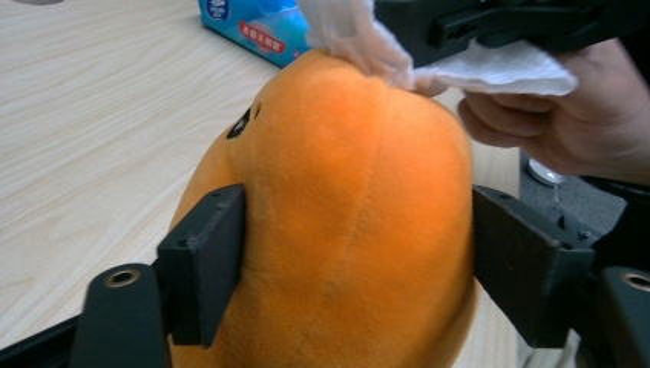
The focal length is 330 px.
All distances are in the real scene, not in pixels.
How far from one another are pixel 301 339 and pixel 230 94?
0.851ft

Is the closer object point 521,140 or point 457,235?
point 457,235

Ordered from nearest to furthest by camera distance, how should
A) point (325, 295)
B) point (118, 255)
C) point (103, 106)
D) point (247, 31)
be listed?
point (325, 295)
point (118, 255)
point (103, 106)
point (247, 31)

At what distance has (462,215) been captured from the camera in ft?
0.284

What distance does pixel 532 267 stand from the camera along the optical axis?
71 mm

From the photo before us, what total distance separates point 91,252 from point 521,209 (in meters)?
0.195

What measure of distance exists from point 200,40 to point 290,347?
354mm

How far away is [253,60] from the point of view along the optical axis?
34.5 cm

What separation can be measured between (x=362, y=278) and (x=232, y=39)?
1.133ft

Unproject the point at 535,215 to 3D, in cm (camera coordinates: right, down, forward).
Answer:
(5.1, 0.7, 7.9)

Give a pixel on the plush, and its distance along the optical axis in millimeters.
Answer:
(341, 203), 78 millimeters

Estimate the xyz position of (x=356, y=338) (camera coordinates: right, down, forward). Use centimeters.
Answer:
(0.7, 3.6, 7.7)

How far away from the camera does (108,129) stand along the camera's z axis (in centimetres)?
23.4

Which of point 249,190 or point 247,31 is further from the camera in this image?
point 247,31

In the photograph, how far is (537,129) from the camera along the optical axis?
0.182m

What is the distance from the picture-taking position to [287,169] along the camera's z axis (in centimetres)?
9.6

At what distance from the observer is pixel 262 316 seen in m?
0.080

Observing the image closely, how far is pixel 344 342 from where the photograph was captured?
0.077 m
